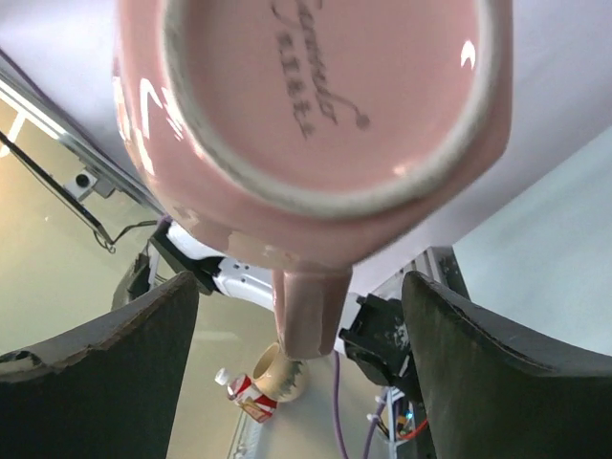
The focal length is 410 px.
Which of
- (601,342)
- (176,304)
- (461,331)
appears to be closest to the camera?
(461,331)

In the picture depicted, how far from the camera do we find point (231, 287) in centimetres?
52.8

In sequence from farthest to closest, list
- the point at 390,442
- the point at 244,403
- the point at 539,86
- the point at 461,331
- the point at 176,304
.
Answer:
the point at 244,403 > the point at 539,86 > the point at 390,442 > the point at 176,304 > the point at 461,331

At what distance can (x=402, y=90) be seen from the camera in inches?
2.62

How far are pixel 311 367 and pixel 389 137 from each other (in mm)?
824

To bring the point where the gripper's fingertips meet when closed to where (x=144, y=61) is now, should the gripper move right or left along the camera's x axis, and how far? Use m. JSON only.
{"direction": "left", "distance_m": 0.021}

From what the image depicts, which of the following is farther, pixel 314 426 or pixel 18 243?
pixel 18 243

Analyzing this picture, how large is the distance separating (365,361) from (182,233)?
0.258m

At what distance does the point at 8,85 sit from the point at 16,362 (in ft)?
2.779

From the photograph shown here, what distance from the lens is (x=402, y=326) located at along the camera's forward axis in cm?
47.5

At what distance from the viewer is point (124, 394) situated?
8.8 centimetres

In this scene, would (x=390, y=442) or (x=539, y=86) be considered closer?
(x=390, y=442)

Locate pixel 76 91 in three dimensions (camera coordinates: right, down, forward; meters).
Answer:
(-0.417, -0.252, 0.737)

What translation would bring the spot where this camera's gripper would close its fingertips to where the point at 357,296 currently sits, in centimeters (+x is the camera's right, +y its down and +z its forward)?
(6.4, 6.3, 34.7)

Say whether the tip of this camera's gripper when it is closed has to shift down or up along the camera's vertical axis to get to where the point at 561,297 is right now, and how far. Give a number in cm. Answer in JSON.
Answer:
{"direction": "down", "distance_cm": 6.0}

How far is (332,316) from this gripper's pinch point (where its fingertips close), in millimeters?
38

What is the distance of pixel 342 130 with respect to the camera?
0.065 m

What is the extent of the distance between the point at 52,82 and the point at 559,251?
0.862 m

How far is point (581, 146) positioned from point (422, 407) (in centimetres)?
48.4

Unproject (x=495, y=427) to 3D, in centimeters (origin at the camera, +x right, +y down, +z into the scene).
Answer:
(3.6, 3.7, 7.7)

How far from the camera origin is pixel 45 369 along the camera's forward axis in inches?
2.53

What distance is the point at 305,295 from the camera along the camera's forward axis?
0.343 ft

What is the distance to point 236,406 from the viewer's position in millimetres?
899

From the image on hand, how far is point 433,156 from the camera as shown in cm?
6.5

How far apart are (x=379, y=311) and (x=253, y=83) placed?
447mm

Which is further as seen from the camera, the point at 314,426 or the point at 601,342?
the point at 314,426

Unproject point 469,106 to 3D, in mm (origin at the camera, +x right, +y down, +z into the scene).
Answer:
(26, -20, 66)
